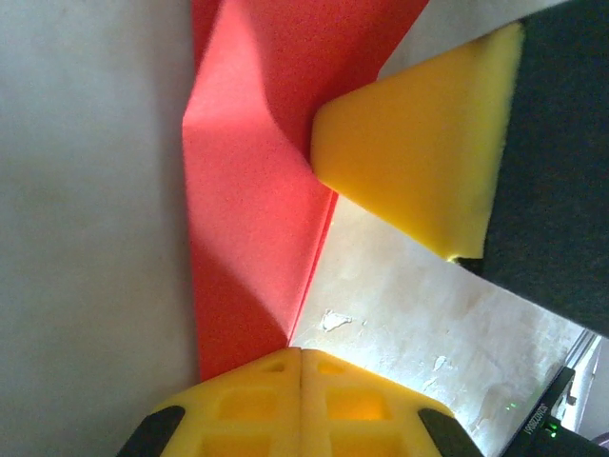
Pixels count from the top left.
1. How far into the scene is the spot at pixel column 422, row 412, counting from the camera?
6.2 cm
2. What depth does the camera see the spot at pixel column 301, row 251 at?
8.5 cm
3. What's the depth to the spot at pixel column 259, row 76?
6.7 cm
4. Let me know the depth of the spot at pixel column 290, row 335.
9.0 cm
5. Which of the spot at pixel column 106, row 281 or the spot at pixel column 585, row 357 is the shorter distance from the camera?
the spot at pixel column 106, row 281
